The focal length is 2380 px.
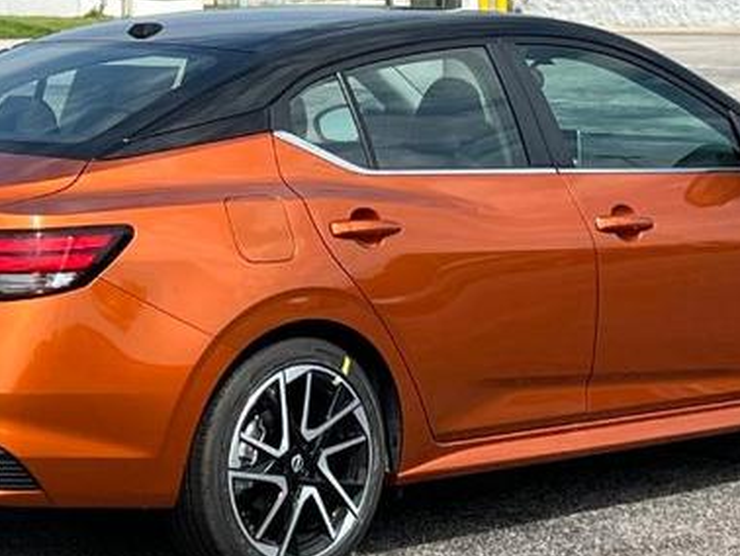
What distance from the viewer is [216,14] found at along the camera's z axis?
7050 millimetres

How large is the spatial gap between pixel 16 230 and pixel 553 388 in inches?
68.7

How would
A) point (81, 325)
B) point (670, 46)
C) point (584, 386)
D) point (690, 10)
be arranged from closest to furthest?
point (81, 325)
point (584, 386)
point (670, 46)
point (690, 10)

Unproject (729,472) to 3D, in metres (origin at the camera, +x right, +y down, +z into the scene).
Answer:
(1.14, 0.62, 7.61)

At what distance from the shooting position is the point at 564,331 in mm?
6664

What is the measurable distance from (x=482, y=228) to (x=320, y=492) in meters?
0.89

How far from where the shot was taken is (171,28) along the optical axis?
6.93 m

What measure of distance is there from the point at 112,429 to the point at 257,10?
6.79 ft

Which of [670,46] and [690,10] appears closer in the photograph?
[670,46]

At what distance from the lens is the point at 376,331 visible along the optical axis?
6169 mm

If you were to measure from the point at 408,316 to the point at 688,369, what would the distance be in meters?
1.17

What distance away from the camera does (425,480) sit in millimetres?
6445

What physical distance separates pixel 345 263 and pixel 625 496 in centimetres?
159

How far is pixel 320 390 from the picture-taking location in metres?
6.10

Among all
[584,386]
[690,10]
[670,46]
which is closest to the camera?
[584,386]

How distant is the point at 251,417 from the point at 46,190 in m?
0.77

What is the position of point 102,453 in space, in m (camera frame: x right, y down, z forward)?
(-0.64, 0.42, 5.69)

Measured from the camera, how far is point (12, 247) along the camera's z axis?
5.65 meters

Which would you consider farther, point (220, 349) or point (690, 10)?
point (690, 10)

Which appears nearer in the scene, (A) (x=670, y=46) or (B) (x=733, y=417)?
(B) (x=733, y=417)

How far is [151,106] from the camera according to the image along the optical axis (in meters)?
6.20

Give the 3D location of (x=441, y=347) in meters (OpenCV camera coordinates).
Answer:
(0.19, 0.18, 6.35)

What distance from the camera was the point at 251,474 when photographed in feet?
19.5
